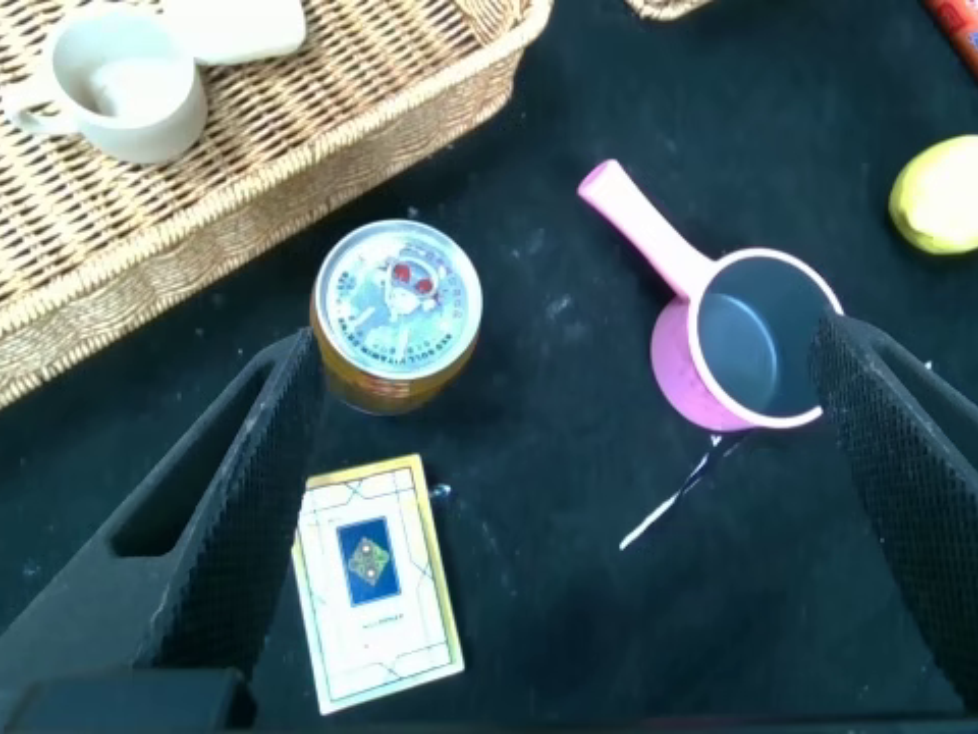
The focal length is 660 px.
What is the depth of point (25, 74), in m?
0.30
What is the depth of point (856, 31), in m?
0.43
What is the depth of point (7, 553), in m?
0.27
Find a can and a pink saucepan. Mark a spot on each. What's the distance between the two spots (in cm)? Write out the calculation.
Can: pixel (396, 306), depth ≈ 23.8 cm
Pink saucepan: pixel (740, 317), depth ≈ 36.3 cm
Offset in the image plane ≈ 16.8 cm
Depth offset = 36.3 − 23.8 = 12.5 cm
Straight-line distance = √(offset in the image plane² + depth offset²) = √(16.8² + 12.5²) = 20.9 cm
